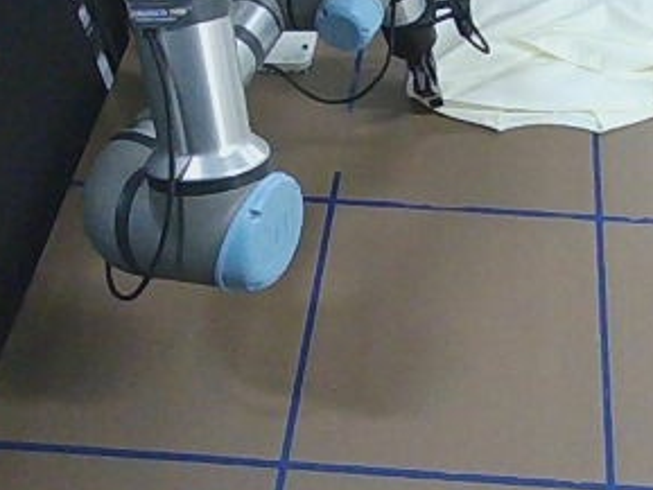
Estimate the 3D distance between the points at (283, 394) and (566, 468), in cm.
36.9
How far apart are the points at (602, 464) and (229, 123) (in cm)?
61.1
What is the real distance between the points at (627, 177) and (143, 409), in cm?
76.7
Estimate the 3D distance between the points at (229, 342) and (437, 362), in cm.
27.9
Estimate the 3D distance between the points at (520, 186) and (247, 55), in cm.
46.6
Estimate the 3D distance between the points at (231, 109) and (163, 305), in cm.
49.8
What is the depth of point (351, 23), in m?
1.021
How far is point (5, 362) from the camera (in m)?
1.107
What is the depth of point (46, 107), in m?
1.260
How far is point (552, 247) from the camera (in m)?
1.210
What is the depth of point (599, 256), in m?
1.198
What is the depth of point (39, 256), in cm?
121.4
